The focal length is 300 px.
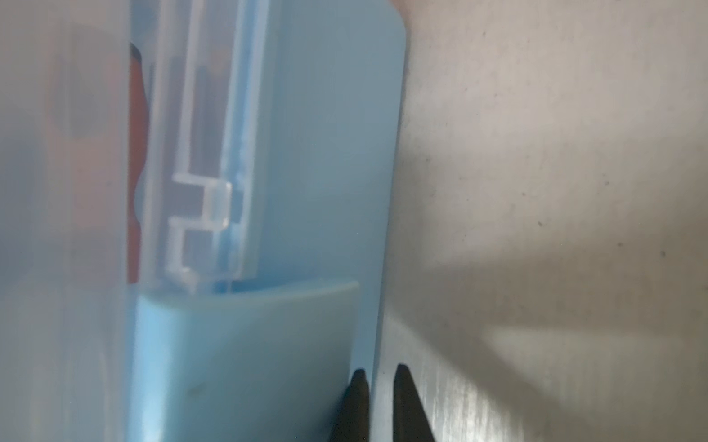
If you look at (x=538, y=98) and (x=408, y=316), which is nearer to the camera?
(x=538, y=98)

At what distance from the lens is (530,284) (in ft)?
0.299

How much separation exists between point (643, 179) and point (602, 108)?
21 millimetres

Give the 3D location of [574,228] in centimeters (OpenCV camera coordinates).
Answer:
(6.4, 0.2, 8.4)

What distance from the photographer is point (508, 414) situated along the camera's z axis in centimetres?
9.4

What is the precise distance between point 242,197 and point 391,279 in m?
0.072

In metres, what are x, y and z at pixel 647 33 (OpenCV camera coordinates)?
(0.077, -0.046, 0.075)

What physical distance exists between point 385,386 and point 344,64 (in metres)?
0.114

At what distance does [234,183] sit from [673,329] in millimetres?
111

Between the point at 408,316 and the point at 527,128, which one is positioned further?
the point at 408,316

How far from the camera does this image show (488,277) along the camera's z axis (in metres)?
0.099

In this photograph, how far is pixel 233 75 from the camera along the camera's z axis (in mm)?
70

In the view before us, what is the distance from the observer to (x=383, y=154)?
118 mm

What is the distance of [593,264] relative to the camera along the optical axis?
3.20 inches

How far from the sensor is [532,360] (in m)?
0.090

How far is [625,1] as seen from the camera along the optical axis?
7.8cm

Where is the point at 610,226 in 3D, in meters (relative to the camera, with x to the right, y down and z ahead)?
(0.070, 0.001, 0.079)

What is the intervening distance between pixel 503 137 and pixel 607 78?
0.096ft

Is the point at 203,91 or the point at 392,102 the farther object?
the point at 392,102

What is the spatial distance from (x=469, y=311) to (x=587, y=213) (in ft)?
0.148

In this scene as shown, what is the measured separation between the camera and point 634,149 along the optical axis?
0.076 meters
